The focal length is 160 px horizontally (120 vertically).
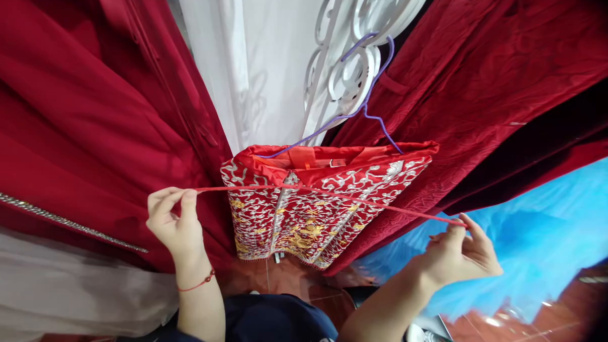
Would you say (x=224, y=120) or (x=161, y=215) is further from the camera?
(x=224, y=120)

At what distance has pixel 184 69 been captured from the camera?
0.796ft

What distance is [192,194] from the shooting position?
200 millimetres

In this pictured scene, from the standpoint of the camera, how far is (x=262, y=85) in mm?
489

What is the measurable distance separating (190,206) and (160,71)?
26.1cm

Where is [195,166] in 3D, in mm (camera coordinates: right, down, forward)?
(-244, -13, 323)

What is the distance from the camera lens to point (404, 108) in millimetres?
332

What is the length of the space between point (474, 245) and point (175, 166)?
501 millimetres

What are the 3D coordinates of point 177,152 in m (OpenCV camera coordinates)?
(-0.235, -0.046, 0.261)

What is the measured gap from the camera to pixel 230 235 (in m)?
0.614

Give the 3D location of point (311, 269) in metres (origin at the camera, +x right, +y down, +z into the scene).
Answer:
(0.043, 0.958, 1.214)

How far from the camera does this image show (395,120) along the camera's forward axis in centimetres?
34.7

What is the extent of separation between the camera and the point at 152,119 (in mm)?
196

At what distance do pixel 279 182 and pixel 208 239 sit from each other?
65.1 centimetres

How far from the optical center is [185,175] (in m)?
0.302

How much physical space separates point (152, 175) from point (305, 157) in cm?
26.9

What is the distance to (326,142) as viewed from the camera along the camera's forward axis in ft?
1.968

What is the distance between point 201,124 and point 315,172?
0.910 ft

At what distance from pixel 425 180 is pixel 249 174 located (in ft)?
1.264

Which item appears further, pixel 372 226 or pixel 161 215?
pixel 372 226
